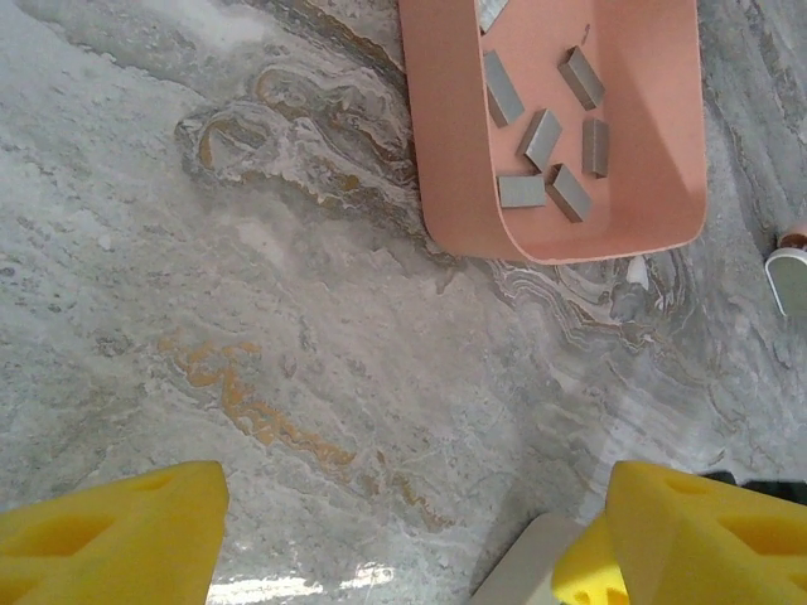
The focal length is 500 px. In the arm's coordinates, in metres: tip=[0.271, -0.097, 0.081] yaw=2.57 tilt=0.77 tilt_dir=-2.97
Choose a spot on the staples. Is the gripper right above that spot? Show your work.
Staples: at (545, 136)
Going straight down, the gripper lands at: (282, 427)
Gap right in the image ≈ 0.109 m
Gap up in the image ≈ 0.110 m
Image right, in the arm's axes = (cos(yaw), sin(yaw)) = (cos(2.57), sin(2.57)) = (-0.841, 0.541)
Image up, in the arm's axes = (-sin(yaw), cos(yaw)) = (-0.541, -0.841)
Move = gap right · image right + gap up · image up = 0.109 · (-0.841, 0.541) + 0.110 · (-0.541, -0.841) = (-0.151, -0.034) m
Goal = tip + move = (0.271, -0.097) + (-0.151, -0.034) = (0.120, -0.131) m
Distance to move = √((-0.151)² + (-0.034)²) = 0.155 m
Lined up (within 0.02 m)? 0.155 ≥ 0.02, so no
